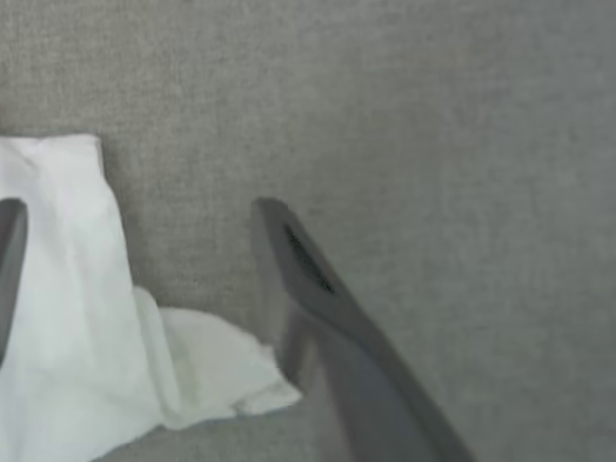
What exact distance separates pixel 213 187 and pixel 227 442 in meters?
0.075

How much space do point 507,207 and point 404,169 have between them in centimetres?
2.8

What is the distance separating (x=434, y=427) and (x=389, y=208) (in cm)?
10.2

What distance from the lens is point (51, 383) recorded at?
155 mm

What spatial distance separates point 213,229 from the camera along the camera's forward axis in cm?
16.6

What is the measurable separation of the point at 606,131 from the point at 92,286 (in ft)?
0.477

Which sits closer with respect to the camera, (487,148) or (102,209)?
(102,209)

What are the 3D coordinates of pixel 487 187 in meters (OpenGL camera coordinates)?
(0.047, 0.012, -0.175)

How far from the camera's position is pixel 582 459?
0.601 ft

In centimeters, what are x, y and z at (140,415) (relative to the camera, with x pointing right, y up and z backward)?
(-4.7, -5.3, -16.1)

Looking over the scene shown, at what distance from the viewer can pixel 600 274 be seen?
18.0 cm

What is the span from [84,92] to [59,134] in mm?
15

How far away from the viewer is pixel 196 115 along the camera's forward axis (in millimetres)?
164

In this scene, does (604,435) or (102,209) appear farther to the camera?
(604,435)

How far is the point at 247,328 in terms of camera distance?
0.169 metres

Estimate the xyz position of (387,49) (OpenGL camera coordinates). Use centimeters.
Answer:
(2.2, 5.1, -17.1)

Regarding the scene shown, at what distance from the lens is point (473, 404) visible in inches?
7.02

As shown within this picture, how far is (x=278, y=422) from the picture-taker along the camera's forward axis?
6.82 inches

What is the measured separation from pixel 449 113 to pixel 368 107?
2.2cm

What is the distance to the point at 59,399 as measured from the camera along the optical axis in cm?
15.7
